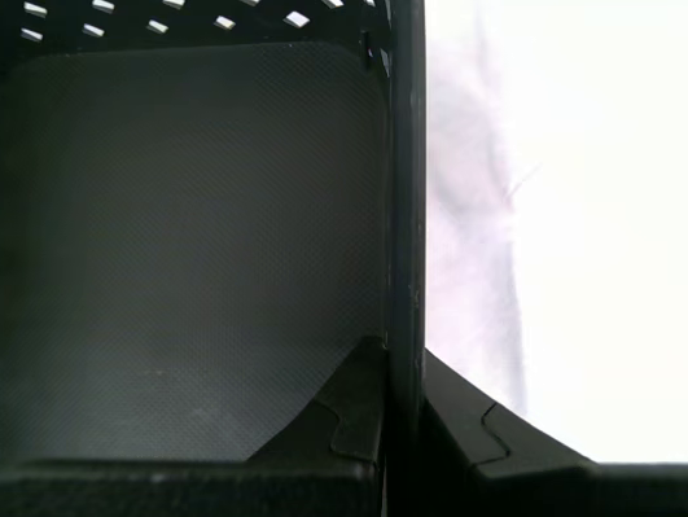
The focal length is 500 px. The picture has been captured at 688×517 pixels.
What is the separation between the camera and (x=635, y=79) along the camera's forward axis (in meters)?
0.230

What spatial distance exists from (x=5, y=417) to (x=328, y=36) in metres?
0.180

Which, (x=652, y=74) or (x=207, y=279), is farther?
(x=652, y=74)

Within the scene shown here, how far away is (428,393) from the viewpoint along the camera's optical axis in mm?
77

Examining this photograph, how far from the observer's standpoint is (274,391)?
0.168 meters

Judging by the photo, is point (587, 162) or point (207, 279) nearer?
point (207, 279)

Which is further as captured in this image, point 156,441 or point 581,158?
point 581,158

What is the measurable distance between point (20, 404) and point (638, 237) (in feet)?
0.855

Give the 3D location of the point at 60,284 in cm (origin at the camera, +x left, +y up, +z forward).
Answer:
(10.4, -1.0, 18.5)

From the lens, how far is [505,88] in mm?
230

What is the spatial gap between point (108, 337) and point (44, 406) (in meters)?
0.036

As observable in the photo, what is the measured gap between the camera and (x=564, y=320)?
21.9 cm

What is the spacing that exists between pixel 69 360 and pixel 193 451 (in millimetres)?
57

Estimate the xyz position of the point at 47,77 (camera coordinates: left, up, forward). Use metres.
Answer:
(0.113, 0.069, 0.191)

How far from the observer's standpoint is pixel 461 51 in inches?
9.15

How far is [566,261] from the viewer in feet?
0.728

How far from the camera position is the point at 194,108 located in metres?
0.181

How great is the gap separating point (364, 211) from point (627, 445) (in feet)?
0.513

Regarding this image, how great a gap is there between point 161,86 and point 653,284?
21.9cm

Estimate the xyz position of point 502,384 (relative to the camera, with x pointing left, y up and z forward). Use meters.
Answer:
(-0.068, -0.054, 0.217)

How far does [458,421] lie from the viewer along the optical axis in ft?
0.223
